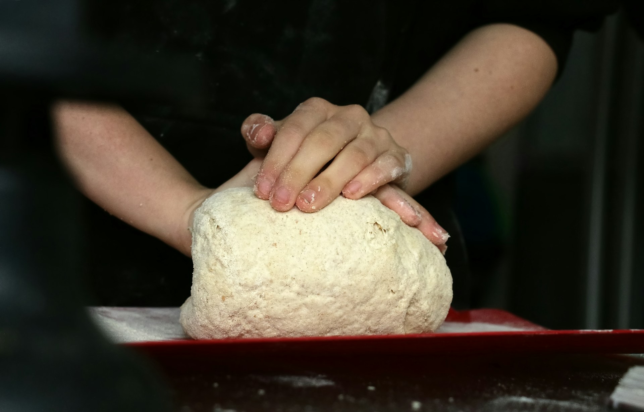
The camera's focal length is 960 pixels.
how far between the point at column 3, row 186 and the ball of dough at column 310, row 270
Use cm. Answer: Roughly 31.8 cm in a straight line.
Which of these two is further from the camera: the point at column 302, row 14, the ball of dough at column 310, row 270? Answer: The point at column 302, row 14 is deeper.
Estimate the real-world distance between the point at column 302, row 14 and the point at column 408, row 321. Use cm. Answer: Looks like 32.0 cm.
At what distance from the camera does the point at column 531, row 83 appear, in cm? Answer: Depth: 88.3 cm.
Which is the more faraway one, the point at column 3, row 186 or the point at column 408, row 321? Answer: The point at column 408, row 321 is more distant.
